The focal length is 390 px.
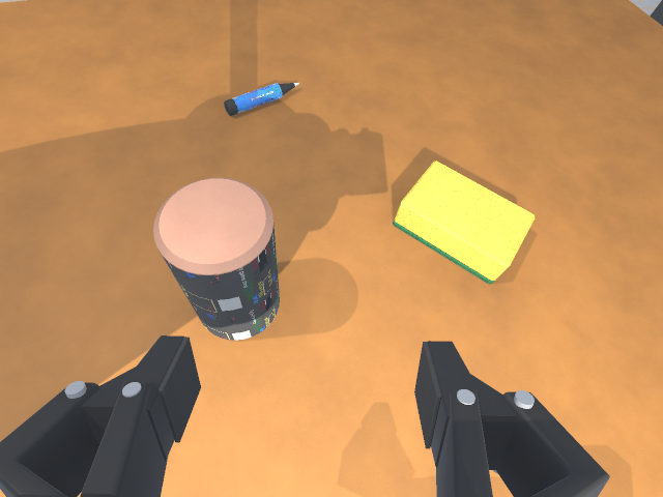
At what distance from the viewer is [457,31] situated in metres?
0.56

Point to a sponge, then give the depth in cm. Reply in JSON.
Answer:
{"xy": [463, 222], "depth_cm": 33.8}

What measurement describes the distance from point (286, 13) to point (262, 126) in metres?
0.23

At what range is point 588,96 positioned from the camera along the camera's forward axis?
1.655 ft

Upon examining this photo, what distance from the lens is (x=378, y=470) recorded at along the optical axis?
26.7 centimetres

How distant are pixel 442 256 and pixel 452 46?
0.34 meters

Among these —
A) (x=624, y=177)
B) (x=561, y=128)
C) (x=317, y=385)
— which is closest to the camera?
(x=317, y=385)

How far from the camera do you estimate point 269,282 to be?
0.25 meters

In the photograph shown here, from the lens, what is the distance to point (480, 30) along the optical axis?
0.56 metres

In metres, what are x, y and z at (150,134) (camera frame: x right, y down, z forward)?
(-0.190, -0.120, 0.407)

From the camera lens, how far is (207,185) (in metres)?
0.23

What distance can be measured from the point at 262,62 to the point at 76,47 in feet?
0.73

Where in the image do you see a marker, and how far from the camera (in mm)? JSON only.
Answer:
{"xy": [257, 97], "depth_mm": 429}

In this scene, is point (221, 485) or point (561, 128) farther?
point (561, 128)

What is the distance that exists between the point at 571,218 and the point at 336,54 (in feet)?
1.13

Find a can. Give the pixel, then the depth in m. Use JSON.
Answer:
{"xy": [222, 254], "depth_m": 0.205}

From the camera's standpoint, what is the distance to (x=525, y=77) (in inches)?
20.26

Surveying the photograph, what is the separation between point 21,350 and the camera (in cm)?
28.7

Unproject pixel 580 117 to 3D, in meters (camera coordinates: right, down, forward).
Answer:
(0.310, -0.163, 0.481)

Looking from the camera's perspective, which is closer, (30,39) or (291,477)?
(291,477)
